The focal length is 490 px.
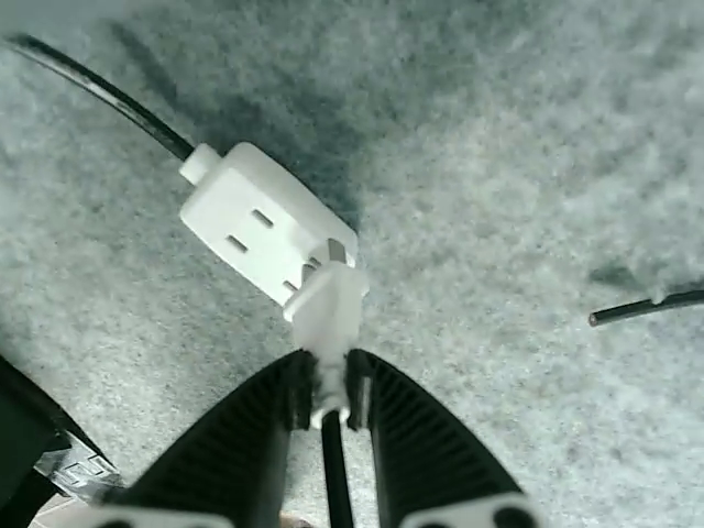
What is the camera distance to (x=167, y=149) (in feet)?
0.480

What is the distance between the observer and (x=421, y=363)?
0.618 ft

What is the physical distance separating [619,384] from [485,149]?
0.108m

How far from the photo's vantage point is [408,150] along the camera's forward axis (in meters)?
0.145

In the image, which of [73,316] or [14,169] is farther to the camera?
[73,316]

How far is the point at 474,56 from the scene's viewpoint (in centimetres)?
13.0

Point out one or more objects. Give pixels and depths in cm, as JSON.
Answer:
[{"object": "white plastic outlet block", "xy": [264, 237], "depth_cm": 14.4}, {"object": "white two-prong plug", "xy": [328, 303], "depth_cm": 12.4}]

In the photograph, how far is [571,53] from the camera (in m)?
0.128

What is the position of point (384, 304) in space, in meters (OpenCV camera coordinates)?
(0.007, 0.014, 0.175)

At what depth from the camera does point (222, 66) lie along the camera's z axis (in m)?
0.137

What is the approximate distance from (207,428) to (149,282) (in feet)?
0.327

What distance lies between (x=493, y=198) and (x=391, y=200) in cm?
3.1

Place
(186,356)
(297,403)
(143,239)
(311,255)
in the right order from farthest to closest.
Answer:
(186,356), (143,239), (311,255), (297,403)

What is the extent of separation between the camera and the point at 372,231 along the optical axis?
0.160 metres

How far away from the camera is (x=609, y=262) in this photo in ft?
0.522

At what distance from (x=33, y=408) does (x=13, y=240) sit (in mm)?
82

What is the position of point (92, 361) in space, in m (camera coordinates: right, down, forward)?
(-0.108, 0.038, 0.198)

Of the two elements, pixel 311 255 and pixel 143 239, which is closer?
pixel 311 255
